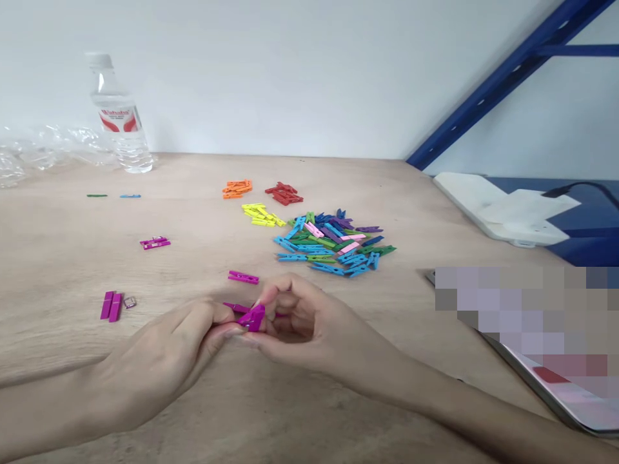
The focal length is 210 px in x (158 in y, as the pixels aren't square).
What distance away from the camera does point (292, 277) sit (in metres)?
0.182

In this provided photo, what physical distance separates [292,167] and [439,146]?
348mm

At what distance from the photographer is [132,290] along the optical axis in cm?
17.6

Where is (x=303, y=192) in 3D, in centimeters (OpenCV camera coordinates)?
(-1.1, -9.8, 41.5)

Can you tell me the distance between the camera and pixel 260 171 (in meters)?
0.436

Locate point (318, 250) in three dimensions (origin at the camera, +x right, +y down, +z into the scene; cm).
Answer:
(0.9, 3.3, 30.5)

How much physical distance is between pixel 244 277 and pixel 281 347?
0.346 ft

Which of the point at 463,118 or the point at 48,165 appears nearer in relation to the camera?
the point at 48,165

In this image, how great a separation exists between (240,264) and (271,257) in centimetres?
4.5

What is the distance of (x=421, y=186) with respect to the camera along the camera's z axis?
22.19 inches

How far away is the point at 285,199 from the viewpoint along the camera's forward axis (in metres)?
0.381

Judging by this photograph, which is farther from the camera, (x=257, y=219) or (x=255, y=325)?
(x=257, y=219)

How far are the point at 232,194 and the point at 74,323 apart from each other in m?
0.316

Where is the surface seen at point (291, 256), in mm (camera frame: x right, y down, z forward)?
(-23, 42, 282)

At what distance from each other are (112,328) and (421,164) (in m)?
0.777

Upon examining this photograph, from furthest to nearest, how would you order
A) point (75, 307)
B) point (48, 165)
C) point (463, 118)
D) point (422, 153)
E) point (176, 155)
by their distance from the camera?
1. point (422, 153)
2. point (463, 118)
3. point (176, 155)
4. point (48, 165)
5. point (75, 307)

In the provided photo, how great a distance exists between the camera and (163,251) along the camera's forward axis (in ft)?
0.730

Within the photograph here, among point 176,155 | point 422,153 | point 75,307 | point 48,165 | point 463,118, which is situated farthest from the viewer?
point 422,153

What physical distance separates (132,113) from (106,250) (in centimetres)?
28.6

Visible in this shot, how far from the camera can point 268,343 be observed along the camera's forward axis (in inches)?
5.94

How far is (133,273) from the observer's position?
0.187 meters

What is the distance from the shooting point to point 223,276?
22.8cm
